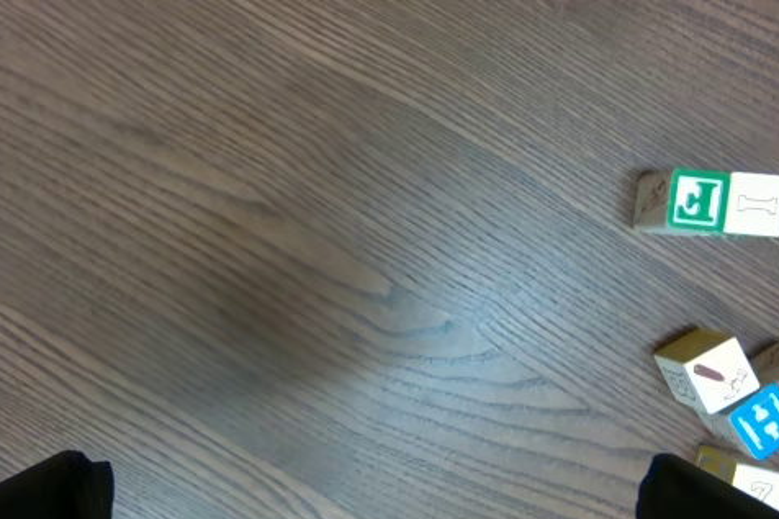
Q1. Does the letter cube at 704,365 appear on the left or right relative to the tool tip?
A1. right

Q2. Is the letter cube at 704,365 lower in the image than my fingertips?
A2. no

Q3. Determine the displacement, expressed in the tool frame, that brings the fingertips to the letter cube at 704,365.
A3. 0.179 m to the right; 0.079 m down; 0.157 m forward

